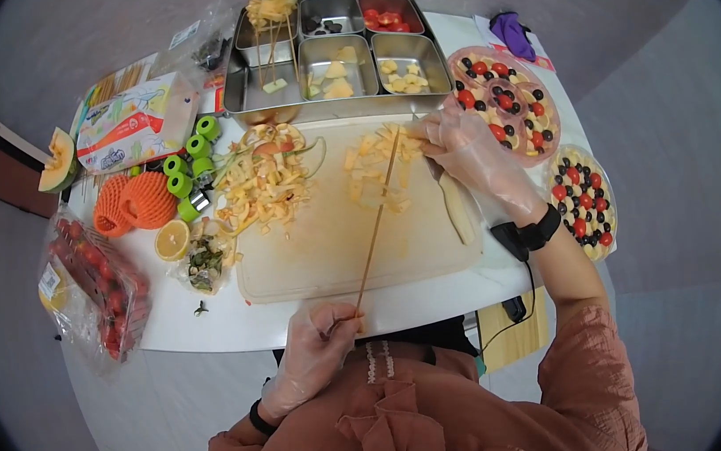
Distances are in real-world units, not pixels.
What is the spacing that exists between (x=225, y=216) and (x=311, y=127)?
0.172 meters

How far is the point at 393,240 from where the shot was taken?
13.46 inches

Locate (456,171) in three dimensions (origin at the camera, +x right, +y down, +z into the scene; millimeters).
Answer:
(117, -65, 317)

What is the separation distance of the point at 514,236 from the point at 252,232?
1.123 ft

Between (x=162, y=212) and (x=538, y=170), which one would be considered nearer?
(x=162, y=212)

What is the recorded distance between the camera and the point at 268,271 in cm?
32.8

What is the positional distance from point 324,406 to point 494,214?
30.3cm

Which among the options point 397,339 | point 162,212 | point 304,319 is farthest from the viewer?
point 397,339

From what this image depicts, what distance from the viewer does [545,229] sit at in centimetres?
26.6

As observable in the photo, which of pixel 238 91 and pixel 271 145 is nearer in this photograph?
pixel 271 145

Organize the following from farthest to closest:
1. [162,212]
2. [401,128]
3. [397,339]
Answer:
[397,339]
[401,128]
[162,212]

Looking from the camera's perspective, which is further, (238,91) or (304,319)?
(238,91)

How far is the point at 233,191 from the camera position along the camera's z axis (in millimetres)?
329

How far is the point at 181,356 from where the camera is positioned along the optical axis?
2.682 ft

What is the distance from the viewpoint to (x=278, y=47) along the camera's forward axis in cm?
34.9

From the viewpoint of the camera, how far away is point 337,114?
1.195ft

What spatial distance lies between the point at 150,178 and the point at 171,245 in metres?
0.097

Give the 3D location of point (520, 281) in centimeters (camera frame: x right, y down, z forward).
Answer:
(24.3, 8.7, 35.8)

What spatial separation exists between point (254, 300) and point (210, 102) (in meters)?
0.325

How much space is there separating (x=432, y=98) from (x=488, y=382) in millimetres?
1230

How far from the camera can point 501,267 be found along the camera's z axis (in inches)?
14.01

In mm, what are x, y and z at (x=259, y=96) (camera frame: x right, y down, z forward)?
(-187, -235, 436)

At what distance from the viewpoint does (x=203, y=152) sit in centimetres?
32.7
